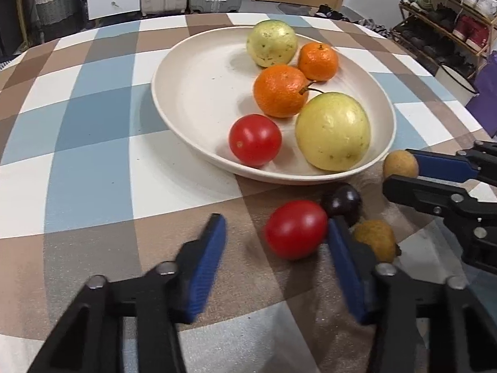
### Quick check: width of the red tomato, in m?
0.032 meters

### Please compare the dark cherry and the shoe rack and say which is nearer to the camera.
the dark cherry

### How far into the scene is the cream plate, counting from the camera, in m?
0.188 meters

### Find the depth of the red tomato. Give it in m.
0.110 meters

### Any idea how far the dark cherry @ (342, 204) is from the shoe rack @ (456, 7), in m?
1.678 meters

